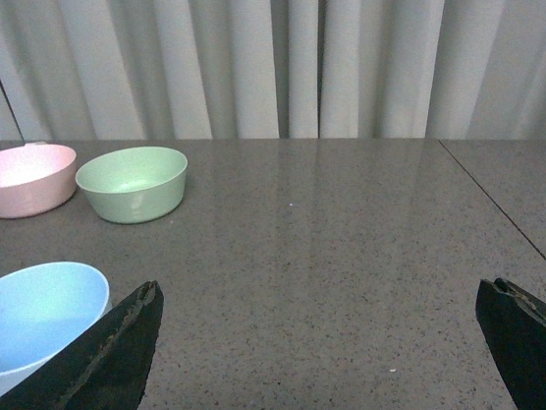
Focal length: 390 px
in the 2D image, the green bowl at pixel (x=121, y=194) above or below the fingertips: above
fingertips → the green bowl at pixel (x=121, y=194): 320 mm
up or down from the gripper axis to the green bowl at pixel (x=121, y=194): down
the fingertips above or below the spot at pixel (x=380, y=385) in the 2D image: above
